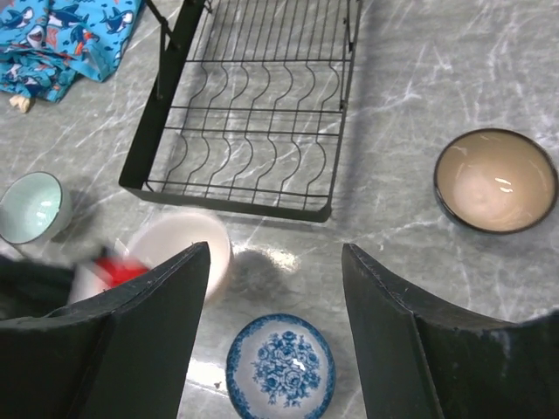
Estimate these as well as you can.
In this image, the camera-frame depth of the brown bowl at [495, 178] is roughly 0.412 m.
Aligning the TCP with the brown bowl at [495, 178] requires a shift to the right.
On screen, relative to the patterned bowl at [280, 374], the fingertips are higher.
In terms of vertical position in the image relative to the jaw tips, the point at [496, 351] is further down.
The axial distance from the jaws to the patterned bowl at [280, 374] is 0.026 m.
